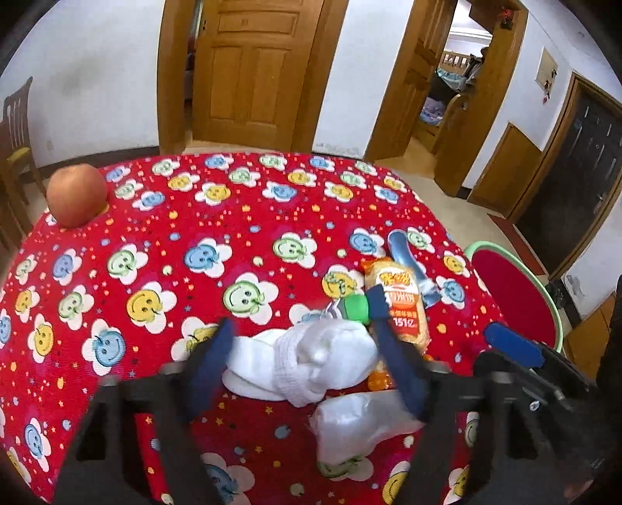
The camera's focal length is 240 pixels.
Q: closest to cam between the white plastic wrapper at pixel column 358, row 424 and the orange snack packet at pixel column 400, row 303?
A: the white plastic wrapper
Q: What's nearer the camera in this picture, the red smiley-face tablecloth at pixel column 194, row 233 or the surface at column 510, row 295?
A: the red smiley-face tablecloth at pixel column 194, row 233
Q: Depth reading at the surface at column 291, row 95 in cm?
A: 127.6 cm
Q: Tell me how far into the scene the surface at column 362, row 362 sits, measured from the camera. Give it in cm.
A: 10.1 cm
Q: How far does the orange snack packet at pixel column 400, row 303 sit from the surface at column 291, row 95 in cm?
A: 155.6 cm
